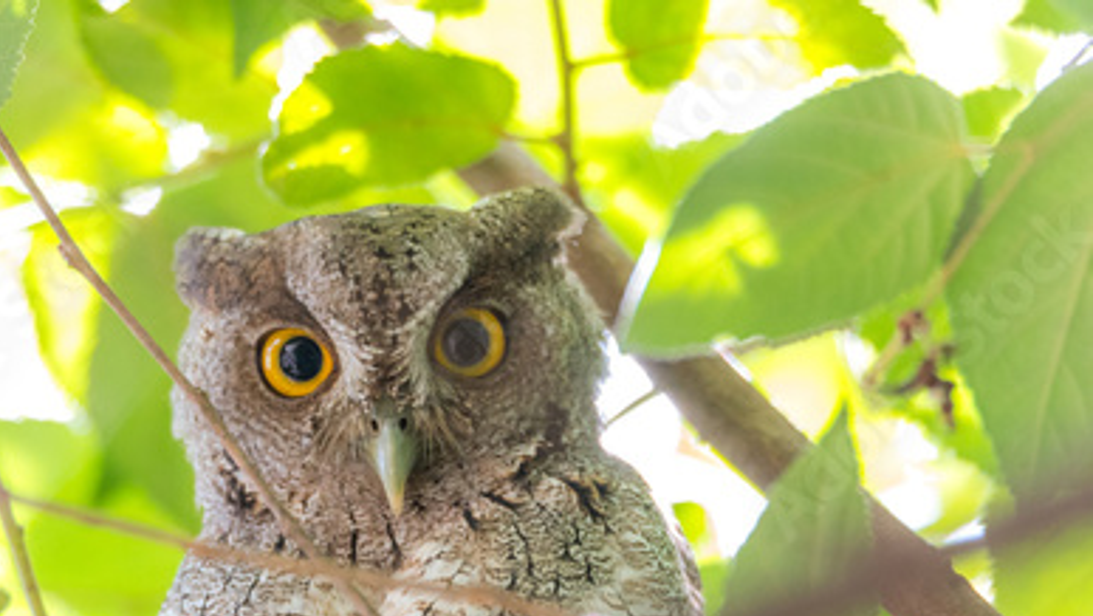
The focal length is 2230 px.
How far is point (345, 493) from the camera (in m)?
0.501
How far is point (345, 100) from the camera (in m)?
0.456
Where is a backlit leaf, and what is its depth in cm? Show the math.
Position in the image: (809, 218)
Opposite edges: (628, 340), (958, 120)
Span in pixels = sqrt((958 - 628)^2 + (340 - 120)^2) = 397 px
Physical span: about 6.3 cm
Distance from the camera = focal length * physical span / span in pixels = 2230 * 6.3 / 397 = 35.4 cm
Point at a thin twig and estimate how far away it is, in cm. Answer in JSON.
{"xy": [7, 507], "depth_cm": 36.7}
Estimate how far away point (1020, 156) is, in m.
0.351
